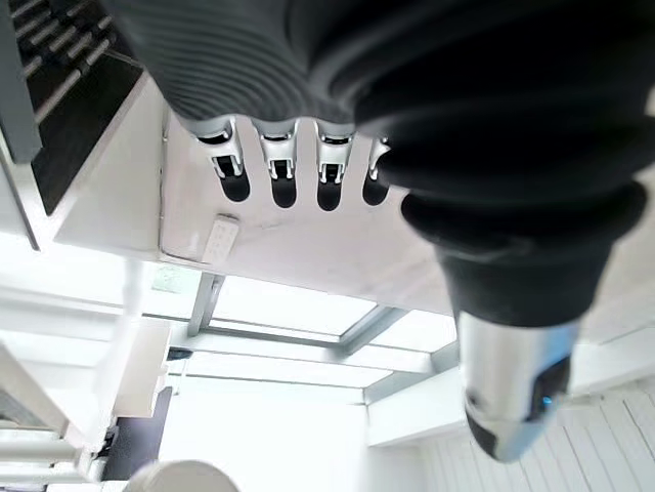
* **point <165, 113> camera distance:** 60.8 cm.
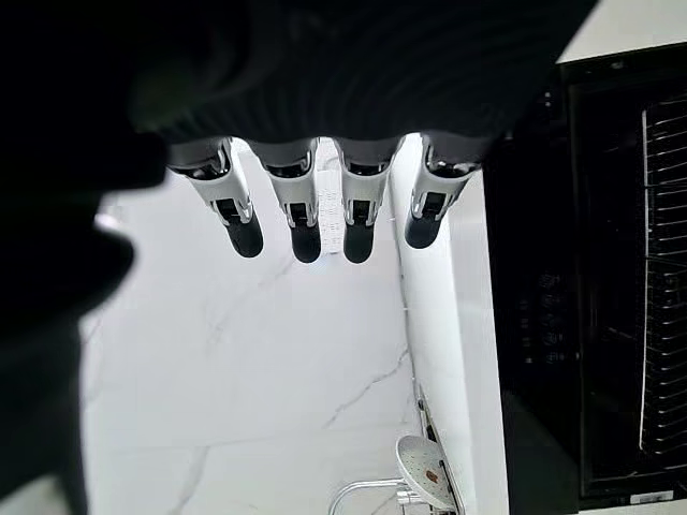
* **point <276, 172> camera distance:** 10.8 cm.
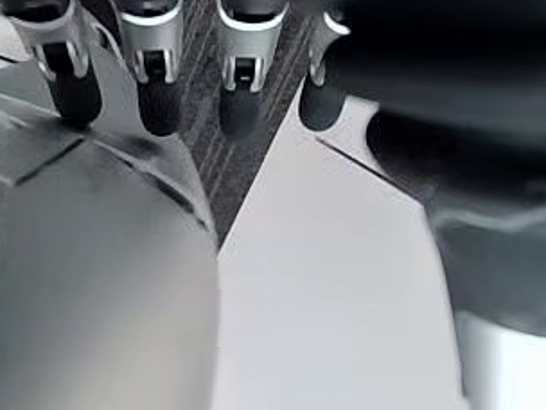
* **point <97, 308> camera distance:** 9.4 cm.
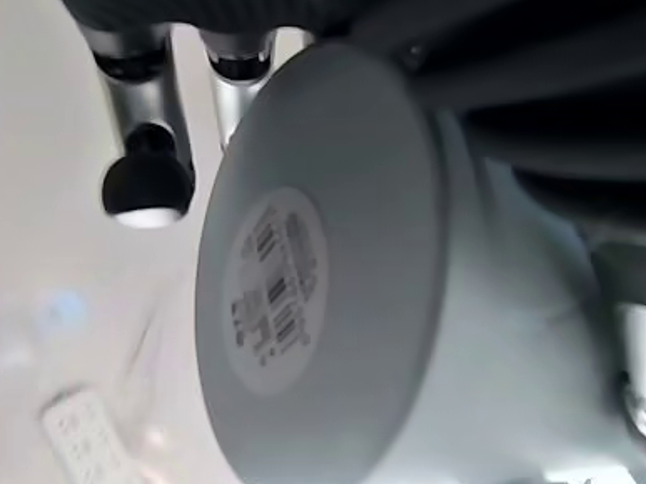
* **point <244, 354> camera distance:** 9.2 cm.
